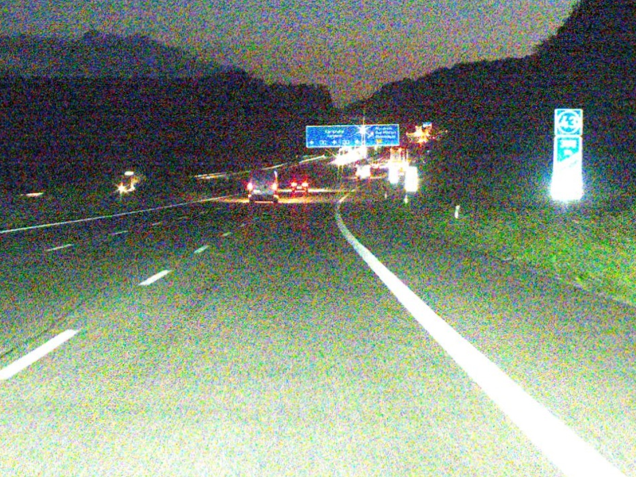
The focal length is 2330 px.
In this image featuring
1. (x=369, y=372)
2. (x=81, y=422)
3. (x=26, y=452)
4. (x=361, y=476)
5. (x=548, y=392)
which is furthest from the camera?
(x=369, y=372)

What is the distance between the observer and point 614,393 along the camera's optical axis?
1801cm

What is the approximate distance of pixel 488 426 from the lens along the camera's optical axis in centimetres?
1541

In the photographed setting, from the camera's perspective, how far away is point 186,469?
506 inches

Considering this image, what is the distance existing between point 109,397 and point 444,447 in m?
4.03

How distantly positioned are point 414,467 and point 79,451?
2.03 metres

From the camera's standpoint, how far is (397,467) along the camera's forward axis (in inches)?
514

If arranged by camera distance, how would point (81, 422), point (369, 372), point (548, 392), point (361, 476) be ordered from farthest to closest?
point (369, 372) > point (548, 392) > point (81, 422) > point (361, 476)

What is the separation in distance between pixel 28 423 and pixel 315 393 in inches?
122

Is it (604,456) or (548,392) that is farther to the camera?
(548,392)

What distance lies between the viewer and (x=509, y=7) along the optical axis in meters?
57.0

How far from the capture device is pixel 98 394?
57.4ft

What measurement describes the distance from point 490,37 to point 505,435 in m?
43.3

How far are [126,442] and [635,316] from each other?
15.4 meters

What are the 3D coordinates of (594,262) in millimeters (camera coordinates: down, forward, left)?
(429, 41550, -4924)

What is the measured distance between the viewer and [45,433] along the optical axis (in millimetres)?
14664

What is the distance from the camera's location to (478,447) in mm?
14091

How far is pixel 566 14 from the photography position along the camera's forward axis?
5708 centimetres

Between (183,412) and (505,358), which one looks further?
(505,358)

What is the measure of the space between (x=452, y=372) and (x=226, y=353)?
2863 millimetres

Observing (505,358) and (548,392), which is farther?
(505,358)

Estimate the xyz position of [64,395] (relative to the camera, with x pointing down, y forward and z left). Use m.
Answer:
(1.16, 17.32, 1.89)

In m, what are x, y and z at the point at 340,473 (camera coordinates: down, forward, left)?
(1.27, 12.74, -0.12)
